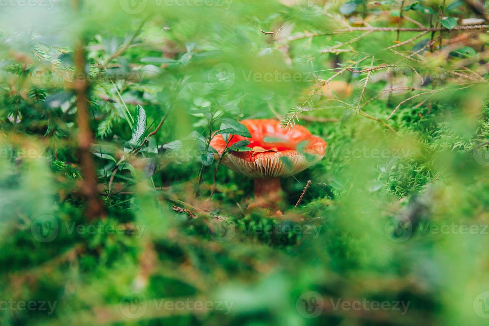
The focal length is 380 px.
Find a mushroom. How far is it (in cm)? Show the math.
Location: (271, 155)
Edge pixels: (223, 160), (324, 148)
Size in pixels = sqrt((324 - 223)^2 + (160 - 148)^2) = 102 px
Physical size ≈ 9.2 cm
Depth = focal length * physical size / size in pixels = 380 * 9.2 / 102 = 34.3 cm
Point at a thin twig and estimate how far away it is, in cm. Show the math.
Location: (365, 85)
Edge pixels: (356, 112), (373, 56)
Size in pixels = sqrt((373 - 356)^2 + (112 - 56)^2) = 59 px
Physical size ≈ 4.8 cm
Depth = focal length * physical size / size in pixels = 380 * 4.8 / 59 = 30.9 cm
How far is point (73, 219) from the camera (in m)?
0.220
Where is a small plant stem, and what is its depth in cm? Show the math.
Location: (223, 154)
Edge pixels: (209, 199), (244, 99)
Size in pixels = sqrt((244 - 209)^2 + (199 - 99)^2) = 106 px
Physical size ≈ 8.7 cm
Depth = focal length * physical size / size in pixels = 380 * 8.7 / 106 = 31.2 cm
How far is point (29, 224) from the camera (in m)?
0.213
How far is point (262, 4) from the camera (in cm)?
21.5
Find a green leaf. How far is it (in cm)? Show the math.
Location: (139, 125)
Edge pixels: (137, 143), (141, 106)
Size in pixels = sqrt((141 - 137)^2 + (143 - 106)^2) = 37 px
Physical size ≈ 2.8 cm
Depth = focal length * physical size / size in pixels = 380 * 2.8 / 37 = 28.8 cm
